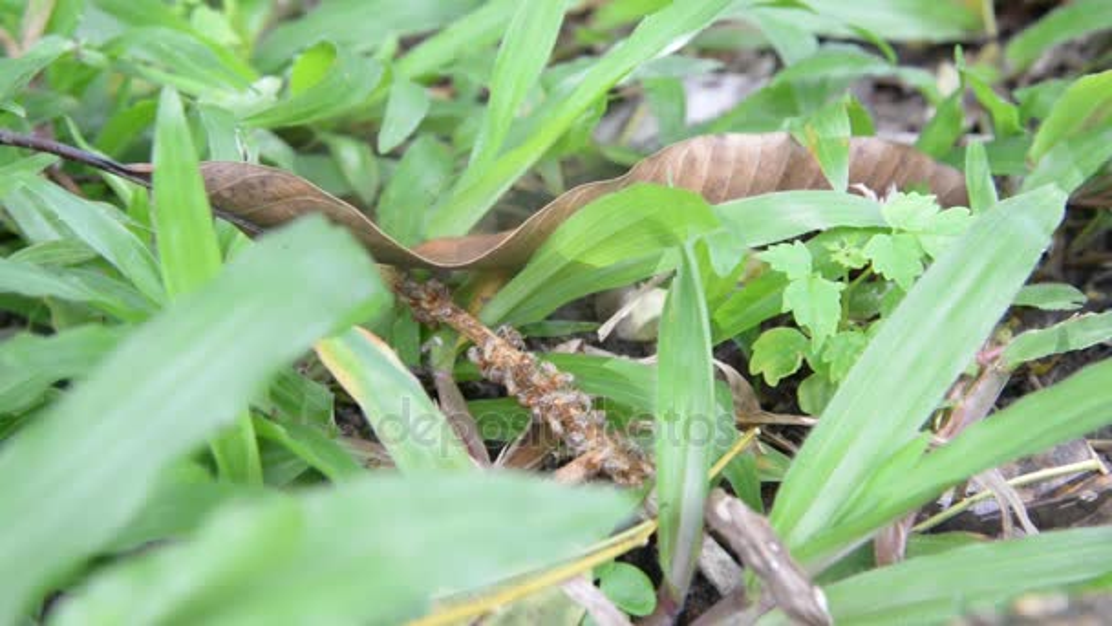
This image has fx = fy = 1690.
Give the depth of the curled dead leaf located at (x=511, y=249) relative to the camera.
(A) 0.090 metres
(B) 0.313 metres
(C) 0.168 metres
(B)
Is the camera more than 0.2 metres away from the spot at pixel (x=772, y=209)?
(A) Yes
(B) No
(A)
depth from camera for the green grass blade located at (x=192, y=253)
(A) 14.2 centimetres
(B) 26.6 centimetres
(B)
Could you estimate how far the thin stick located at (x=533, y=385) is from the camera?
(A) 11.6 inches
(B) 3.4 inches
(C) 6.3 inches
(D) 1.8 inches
(A)
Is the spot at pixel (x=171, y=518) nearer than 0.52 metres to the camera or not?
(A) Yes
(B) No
(A)
